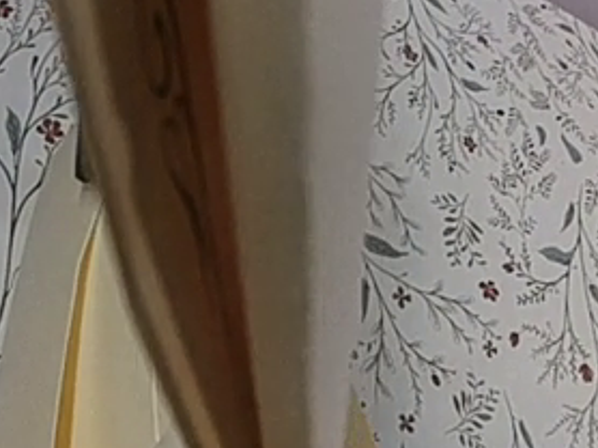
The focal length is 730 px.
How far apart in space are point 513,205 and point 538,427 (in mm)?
180

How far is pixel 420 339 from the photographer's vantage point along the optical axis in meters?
0.46

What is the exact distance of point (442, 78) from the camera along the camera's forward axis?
0.60 meters

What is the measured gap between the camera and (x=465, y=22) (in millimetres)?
657

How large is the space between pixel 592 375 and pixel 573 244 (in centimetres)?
11.5

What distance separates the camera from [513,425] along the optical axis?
46.3cm

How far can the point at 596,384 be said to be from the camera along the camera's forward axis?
519 mm

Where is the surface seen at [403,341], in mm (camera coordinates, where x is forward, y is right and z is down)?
(453, 65, 74)

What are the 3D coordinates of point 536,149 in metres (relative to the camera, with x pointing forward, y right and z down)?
(0.617, 0.208, -0.062)

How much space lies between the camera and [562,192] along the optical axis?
607 millimetres

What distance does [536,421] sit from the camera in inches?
18.69

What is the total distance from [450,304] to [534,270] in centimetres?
9.8

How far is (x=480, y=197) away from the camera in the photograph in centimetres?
55.1

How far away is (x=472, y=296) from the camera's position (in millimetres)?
499

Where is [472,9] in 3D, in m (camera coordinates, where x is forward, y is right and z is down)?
(0.675, 0.169, -0.204)
